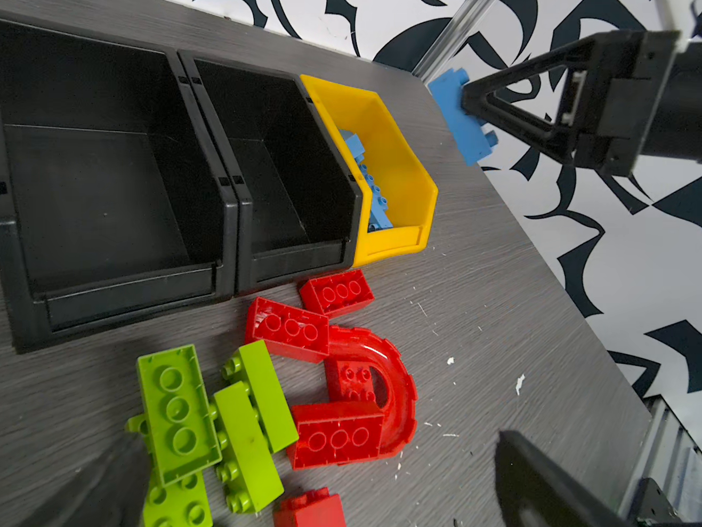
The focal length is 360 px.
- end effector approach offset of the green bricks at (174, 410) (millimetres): 83
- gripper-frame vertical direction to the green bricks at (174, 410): down
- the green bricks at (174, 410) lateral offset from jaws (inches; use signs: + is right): -3.1
